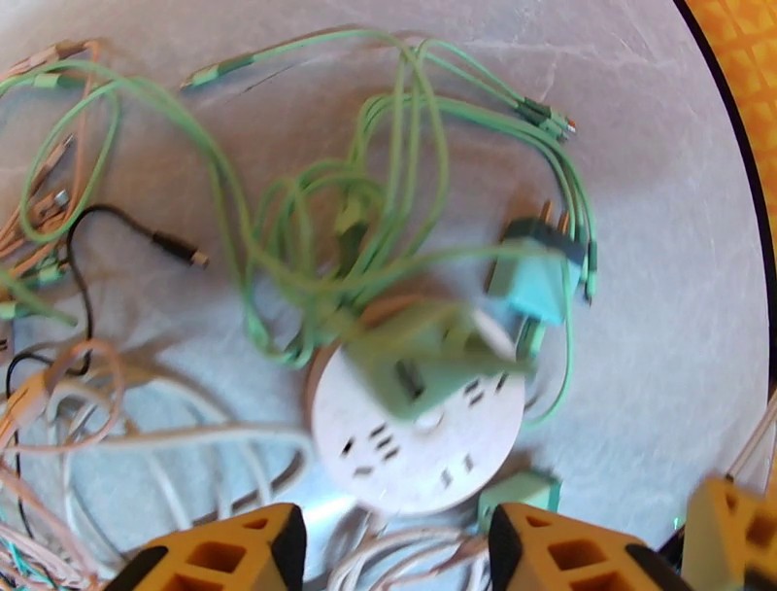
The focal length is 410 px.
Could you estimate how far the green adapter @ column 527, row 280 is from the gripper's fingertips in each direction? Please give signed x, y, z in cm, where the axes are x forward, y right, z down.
(9.8, 6.3, -6.3)
